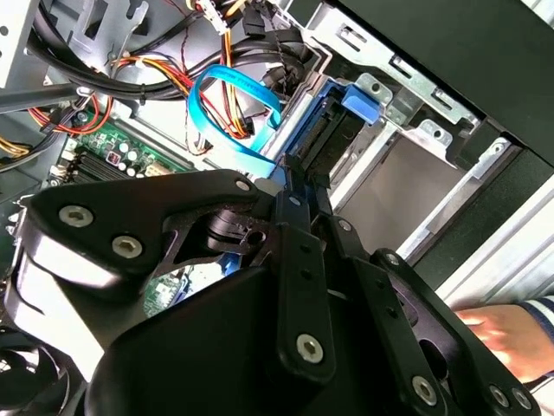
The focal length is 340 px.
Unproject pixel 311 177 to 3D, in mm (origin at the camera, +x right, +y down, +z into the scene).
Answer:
(16, -13, 155)

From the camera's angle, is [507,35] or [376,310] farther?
[507,35]

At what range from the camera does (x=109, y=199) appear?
79 millimetres

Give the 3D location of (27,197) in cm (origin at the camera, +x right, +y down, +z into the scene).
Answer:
(-22.2, -0.8, 30.3)

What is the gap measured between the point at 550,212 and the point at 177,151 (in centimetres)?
36.9

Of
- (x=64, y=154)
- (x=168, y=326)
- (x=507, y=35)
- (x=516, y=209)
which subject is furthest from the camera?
(x=64, y=154)

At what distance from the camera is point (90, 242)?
67 millimetres

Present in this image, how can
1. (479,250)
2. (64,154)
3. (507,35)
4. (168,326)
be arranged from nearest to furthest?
(168,326)
(507,35)
(64,154)
(479,250)

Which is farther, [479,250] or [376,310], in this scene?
[479,250]

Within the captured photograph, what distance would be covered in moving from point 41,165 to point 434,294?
1.166 feet

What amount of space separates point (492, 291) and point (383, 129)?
0.317 meters

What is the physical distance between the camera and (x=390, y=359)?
0.230 feet

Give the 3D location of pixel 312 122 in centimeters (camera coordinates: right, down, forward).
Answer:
(1.7, -4.0, 16.4)

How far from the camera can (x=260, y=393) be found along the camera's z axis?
0.200 ft

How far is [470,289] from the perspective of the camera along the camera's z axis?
37.6 cm

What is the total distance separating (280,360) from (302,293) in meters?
0.019

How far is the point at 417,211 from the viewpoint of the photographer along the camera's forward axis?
189 millimetres

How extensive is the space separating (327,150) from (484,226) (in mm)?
79

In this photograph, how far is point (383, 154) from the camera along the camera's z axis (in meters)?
0.306

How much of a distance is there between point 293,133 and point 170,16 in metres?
0.184

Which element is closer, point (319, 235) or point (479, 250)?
point (319, 235)

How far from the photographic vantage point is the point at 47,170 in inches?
12.84

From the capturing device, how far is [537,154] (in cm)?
14.2
